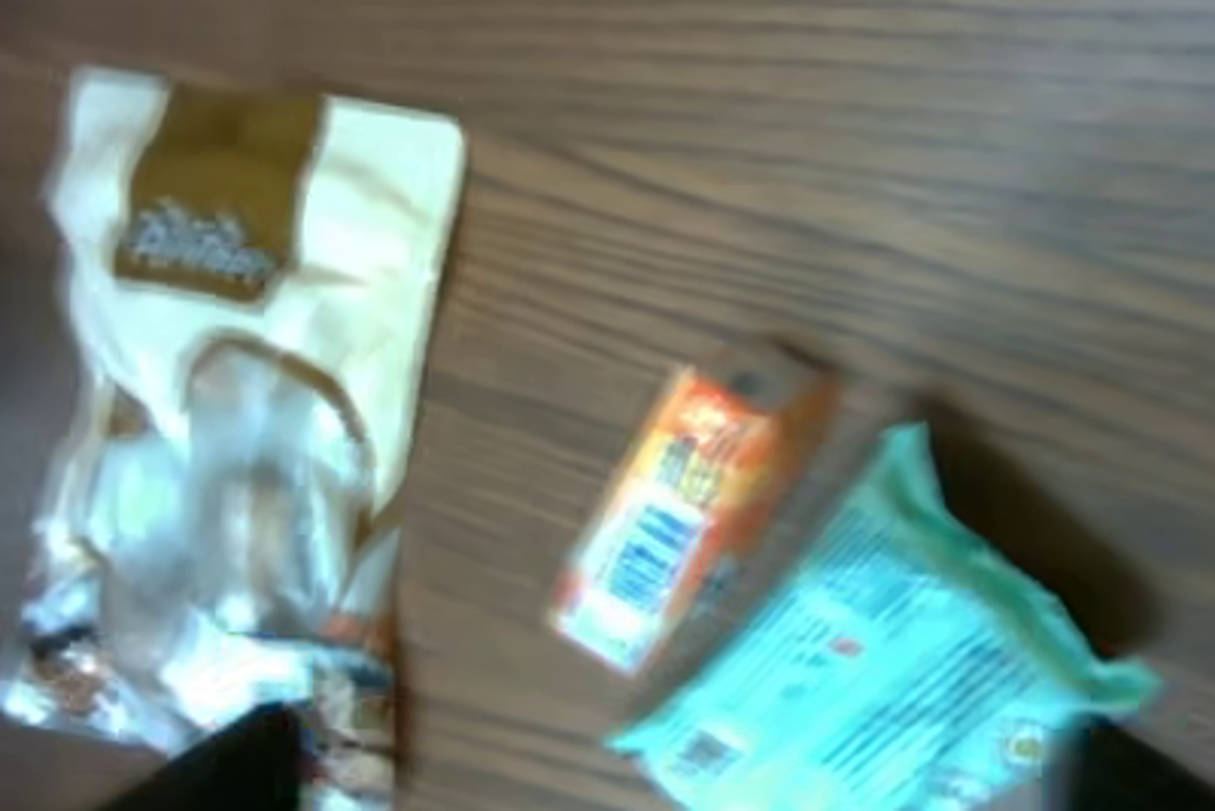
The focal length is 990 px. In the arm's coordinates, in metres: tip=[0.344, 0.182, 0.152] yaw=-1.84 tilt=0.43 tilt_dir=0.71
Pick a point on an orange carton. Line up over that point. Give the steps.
Orange carton: at (733, 429)
Spot straight below the gripper: (918, 435)
Gap right in the picture ≈ -0.032 m
Gap up in the picture ≈ 0.007 m
Picture right, in the arm's axes = (cos(yaw), sin(yaw)) = (cos(-1.84), sin(-1.84)) = (-0.266, -0.964)
Picture up, in the arm's axes = (-sin(yaw), cos(yaw)) = (0.964, -0.266)
Move = gap right × picture right + gap up × picture up = -0.032 × (-0.266, -0.964) + 0.007 × (0.964, -0.266) = (0.015, 0.029) m
Target = tip + move = (0.344, 0.182) + (0.015, 0.029) = (0.359, 0.211) m
Length of the move = √(0.015² + 0.029²) = 0.033 m
Lined up to begin with (within 0.02 m)? 0.033 ≥ 0.02, so no
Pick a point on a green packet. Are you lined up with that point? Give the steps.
Green packet: at (888, 700)
Spot straight below the gripper: (918, 435)
Gap right in the picture ≈ -0.002 m
Gap up in the picture ≈ -0.063 m
Picture right, in the arm's axes = (cos(yaw), sin(yaw)) = (cos(-1.84), sin(-1.84)) = (-0.266, -0.964)
Picture up, in the arm's axes = (-sin(yaw), cos(yaw)) = (0.964, -0.266)
Move = gap right × picture right + gap up × picture up = -0.002 × (-0.266, -0.964) + (-0.063) × (0.964, -0.266) = (-0.060, 0.019) m
Target = tip + move = (0.344, 0.182) + (-0.060, 0.019) = (0.284, 0.201) m
Length of the move = √((-0.060)² + 0.019²) = 0.063 m
Lined up (within 0.02 m)? 0.063 ≥ 0.02, so no
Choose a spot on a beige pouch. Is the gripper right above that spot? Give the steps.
Beige pouch: at (253, 208)
Spot straight below the gripper: (918, 435)
Gap right in the picture ≈ -0.194 m
Gap up in the picture ≈ 0.050 m
Picture right, in the arm's axes = (cos(yaw), sin(yaw)) = (cos(-1.84), sin(-1.84)) = (-0.266, -0.964)
Picture up, in the arm's axes = (-sin(yaw), cos(yaw)) = (0.964, -0.266)
Move = gap right × picture right + gap up × picture up = -0.194 × (-0.266, -0.964) + 0.050 × (0.964, -0.266) = (0.100, 0.174) m
Target = tip + move = (0.344, 0.182) + (0.100, 0.174) = (0.444, 0.356) m
Length of the move = √(0.100² + 0.174²) = 0.201 m
Lined up (within 0.02 m)? 0.201 ≥ 0.02, so no
